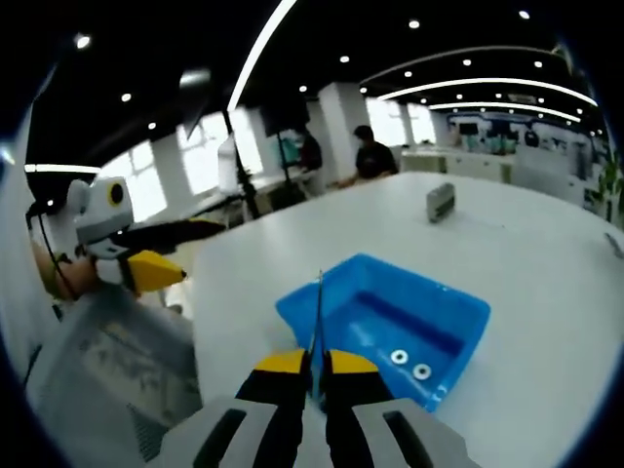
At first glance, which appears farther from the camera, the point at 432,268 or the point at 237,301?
the point at 237,301

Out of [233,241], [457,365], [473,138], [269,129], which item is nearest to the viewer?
[457,365]

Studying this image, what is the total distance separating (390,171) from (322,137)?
2.678 metres

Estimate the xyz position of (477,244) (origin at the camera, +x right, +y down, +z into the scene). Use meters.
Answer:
(0.293, -0.007, 0.290)

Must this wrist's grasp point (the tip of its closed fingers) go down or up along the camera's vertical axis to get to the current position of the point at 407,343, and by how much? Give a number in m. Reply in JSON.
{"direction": "down", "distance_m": 0.032}

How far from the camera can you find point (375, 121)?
4.205 metres

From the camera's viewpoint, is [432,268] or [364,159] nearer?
[432,268]

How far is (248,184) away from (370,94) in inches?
197.02

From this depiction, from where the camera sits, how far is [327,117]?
3.535 m

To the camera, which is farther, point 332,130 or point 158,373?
point 332,130

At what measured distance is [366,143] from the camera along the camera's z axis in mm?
2002

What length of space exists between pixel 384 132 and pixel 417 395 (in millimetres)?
5502

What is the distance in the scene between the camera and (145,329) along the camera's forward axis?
0.575 ft

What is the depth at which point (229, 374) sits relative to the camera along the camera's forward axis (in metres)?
0.180

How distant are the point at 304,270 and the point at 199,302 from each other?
20.1 centimetres

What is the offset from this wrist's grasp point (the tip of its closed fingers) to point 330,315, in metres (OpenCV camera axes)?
(0.014, 0.018, 0.110)

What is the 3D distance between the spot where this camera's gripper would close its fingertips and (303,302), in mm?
90

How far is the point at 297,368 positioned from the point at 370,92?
555.8cm

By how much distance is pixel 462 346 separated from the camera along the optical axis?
144 millimetres

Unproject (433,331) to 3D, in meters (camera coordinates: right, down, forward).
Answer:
(0.121, 0.085, 0.174)

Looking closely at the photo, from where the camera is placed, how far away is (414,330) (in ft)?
0.607

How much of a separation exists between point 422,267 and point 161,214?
14.457ft

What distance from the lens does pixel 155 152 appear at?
280.2cm

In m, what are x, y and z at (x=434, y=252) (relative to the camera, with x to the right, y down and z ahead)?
(0.202, 0.006, 0.309)

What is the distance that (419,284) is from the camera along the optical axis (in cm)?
18.3

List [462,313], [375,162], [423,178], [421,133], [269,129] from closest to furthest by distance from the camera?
[462,313] → [423,178] → [269,129] → [375,162] → [421,133]

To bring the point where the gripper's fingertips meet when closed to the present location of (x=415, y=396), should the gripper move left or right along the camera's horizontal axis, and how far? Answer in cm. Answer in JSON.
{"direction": "right", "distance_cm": 7.7}
